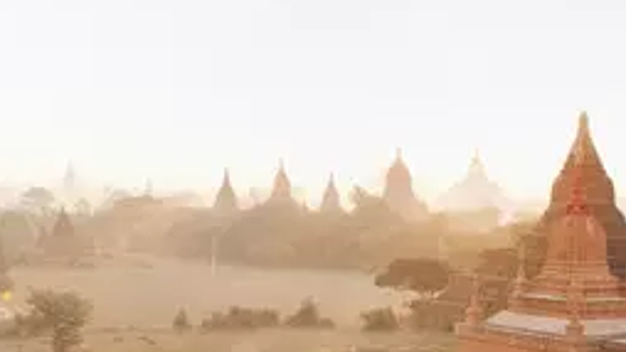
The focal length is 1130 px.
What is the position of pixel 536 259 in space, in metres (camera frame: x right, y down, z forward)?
(6.12, 2.30, 31.81)

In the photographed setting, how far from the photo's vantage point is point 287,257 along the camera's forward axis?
67399 millimetres

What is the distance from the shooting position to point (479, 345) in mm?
24786

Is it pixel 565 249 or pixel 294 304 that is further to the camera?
pixel 294 304

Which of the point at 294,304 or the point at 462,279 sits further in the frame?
the point at 294,304

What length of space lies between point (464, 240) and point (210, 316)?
19016mm

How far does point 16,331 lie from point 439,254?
75.9ft

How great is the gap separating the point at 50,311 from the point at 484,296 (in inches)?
488

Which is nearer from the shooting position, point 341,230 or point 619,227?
point 619,227

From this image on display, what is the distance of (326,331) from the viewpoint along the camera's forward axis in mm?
39501

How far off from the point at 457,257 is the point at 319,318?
32.1ft

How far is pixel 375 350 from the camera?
33378 millimetres

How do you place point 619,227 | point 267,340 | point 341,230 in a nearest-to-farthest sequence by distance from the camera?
point 619,227
point 267,340
point 341,230

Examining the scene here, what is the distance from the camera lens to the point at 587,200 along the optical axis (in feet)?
98.6

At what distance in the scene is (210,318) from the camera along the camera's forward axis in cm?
4145

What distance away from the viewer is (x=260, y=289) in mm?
55092

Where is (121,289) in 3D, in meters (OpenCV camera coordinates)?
(-9.29, 5.51, 54.57)

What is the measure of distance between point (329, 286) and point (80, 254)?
2196 cm

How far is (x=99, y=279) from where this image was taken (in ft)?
196

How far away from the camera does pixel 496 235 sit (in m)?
59.9

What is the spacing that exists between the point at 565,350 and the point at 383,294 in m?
30.0

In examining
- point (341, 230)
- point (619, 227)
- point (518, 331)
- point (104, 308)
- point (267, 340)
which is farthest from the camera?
point (341, 230)

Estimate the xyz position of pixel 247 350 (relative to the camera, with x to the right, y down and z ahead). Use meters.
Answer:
(-2.02, 5.36, 34.77)
